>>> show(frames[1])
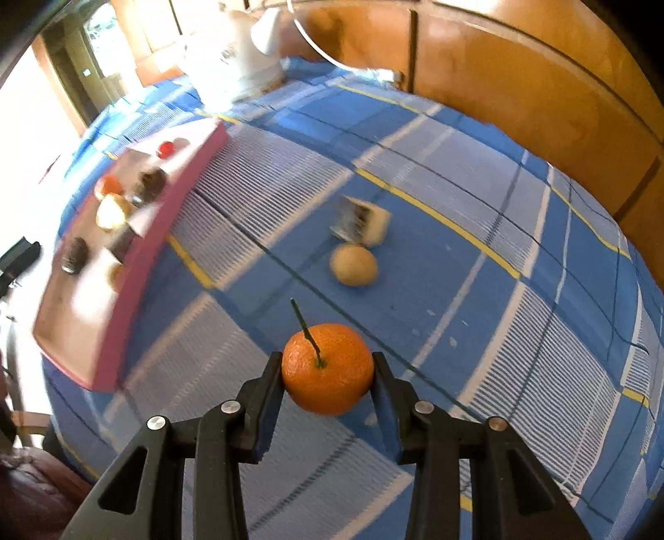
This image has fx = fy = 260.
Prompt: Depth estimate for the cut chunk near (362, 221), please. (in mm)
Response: 151

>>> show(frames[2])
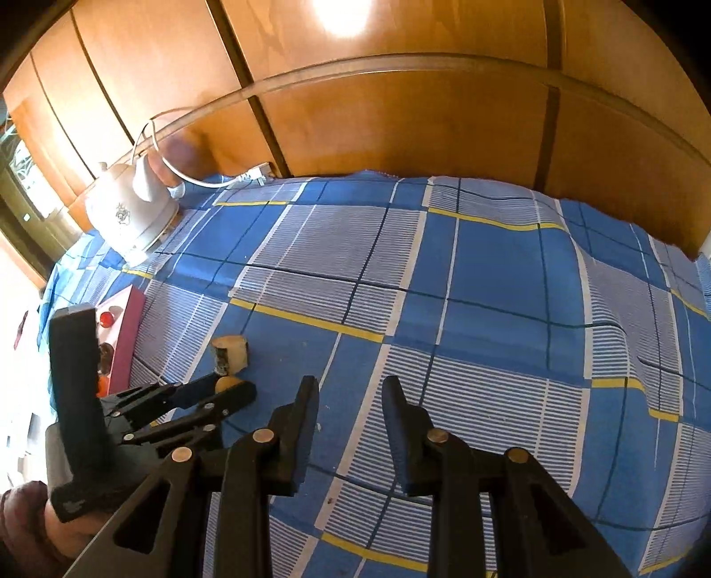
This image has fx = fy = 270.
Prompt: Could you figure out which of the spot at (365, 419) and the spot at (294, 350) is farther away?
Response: spot at (294, 350)

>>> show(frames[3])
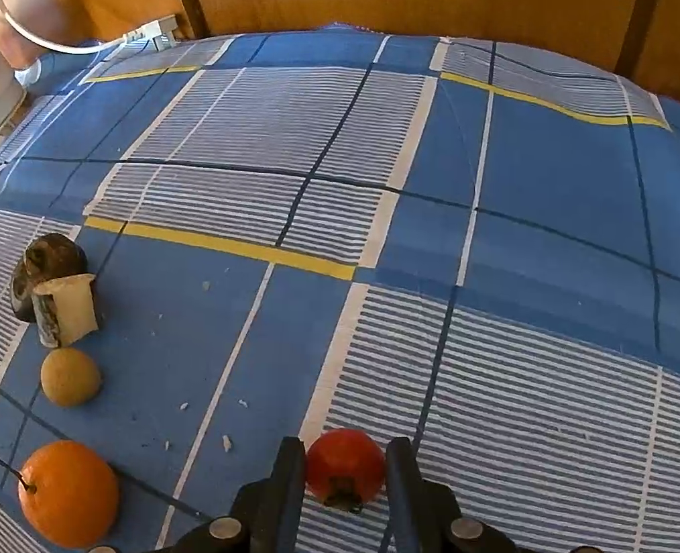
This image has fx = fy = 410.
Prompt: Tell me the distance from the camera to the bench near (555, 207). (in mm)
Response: 177

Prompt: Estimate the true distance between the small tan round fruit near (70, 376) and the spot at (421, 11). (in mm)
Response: 341

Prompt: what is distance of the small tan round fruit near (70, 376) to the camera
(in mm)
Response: 141

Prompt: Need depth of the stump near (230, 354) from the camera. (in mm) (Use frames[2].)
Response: 205

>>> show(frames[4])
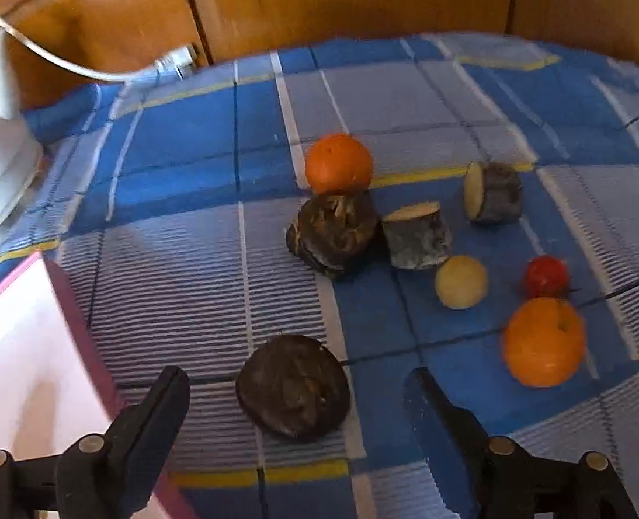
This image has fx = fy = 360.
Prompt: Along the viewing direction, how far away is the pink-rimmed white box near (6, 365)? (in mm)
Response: 156

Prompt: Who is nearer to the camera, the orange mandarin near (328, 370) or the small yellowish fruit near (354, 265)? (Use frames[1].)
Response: orange mandarin

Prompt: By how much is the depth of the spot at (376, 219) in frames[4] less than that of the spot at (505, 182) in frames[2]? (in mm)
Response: 108

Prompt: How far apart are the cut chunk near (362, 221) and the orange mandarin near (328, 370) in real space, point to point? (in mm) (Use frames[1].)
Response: 93

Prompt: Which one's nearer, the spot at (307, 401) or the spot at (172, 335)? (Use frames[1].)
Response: spot at (307, 401)

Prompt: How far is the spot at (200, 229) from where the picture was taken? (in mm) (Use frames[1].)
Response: 193

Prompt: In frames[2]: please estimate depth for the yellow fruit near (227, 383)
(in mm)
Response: 200

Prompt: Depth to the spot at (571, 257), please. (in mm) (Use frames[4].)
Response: 185

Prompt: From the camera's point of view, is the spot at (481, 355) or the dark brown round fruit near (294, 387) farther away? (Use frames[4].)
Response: spot at (481, 355)

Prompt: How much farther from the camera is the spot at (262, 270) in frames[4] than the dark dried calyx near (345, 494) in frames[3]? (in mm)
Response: 83

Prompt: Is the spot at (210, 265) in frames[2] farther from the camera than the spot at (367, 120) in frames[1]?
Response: Yep.

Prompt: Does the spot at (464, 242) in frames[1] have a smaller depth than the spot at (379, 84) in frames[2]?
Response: Yep.

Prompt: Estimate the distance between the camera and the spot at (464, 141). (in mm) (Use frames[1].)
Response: 224

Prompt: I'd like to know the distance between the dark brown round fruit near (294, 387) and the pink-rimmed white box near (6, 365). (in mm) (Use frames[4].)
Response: 191

